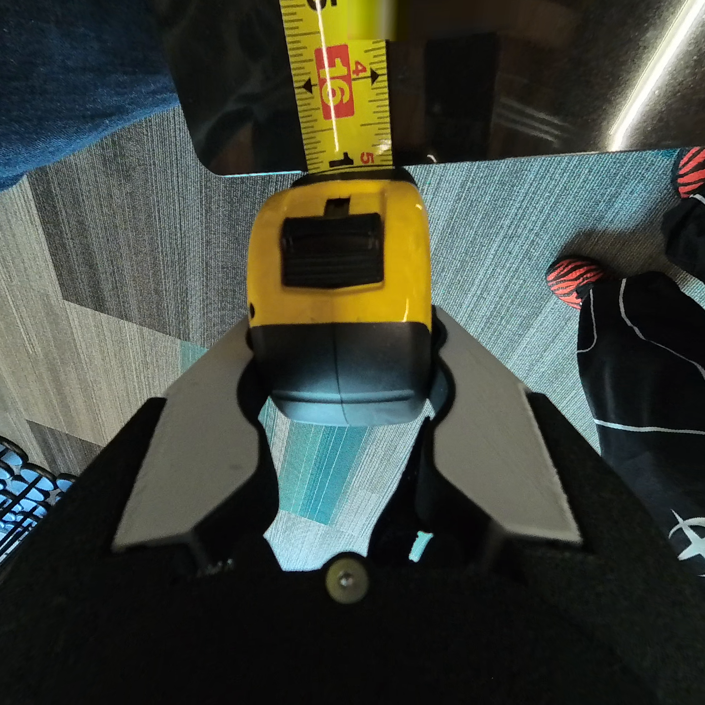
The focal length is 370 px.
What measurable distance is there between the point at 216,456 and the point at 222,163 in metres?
0.12

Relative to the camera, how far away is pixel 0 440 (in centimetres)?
202.7

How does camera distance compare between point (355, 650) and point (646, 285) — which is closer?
point (355, 650)

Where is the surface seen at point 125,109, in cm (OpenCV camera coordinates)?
(-14.7, -15.8, 23.5)

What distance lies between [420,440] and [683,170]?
90.3cm

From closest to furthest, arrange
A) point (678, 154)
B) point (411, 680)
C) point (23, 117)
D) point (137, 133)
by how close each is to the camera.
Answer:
point (411, 680)
point (23, 117)
point (678, 154)
point (137, 133)

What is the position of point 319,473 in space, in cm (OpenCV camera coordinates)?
(-14.2, 52.3, 159.8)

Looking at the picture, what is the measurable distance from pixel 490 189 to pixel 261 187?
0.56 meters

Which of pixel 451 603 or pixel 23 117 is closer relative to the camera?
pixel 451 603

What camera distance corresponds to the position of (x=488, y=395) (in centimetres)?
9.0

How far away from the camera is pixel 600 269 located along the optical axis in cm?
81.4

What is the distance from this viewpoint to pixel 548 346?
1.02m

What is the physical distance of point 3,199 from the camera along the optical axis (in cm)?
112.5

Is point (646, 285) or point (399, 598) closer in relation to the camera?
point (399, 598)

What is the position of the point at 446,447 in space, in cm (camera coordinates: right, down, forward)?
(2.0, 2.0, 7.7)

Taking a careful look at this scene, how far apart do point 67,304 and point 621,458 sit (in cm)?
165.7

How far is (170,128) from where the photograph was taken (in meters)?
0.89

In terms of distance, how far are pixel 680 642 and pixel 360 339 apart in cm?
7.4

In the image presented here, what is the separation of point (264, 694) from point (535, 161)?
0.94m

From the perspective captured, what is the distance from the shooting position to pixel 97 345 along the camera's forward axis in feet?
4.70

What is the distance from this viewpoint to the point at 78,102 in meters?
0.20

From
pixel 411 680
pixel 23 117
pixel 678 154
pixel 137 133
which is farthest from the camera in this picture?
pixel 137 133

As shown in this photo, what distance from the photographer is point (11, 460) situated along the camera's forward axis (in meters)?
2.15
